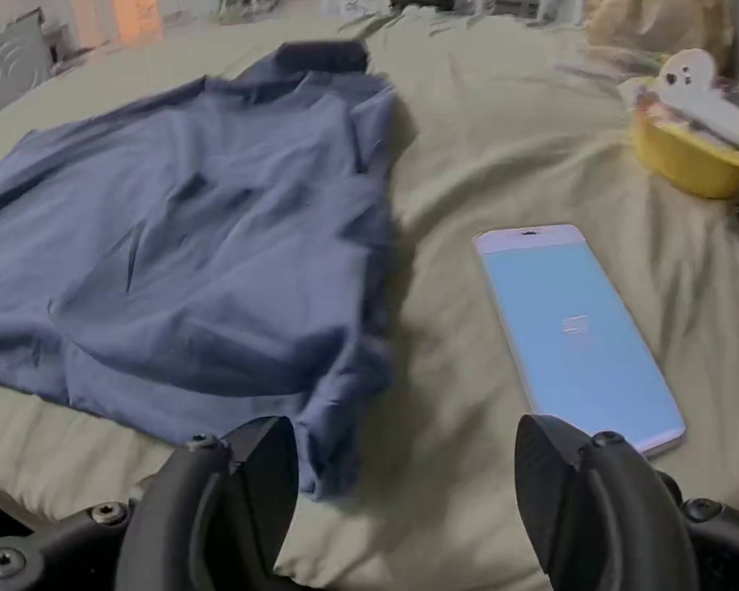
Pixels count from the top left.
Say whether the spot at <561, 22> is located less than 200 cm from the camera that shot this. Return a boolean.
False

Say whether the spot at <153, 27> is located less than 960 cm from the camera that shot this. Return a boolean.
True

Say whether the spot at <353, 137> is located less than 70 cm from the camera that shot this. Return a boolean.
True

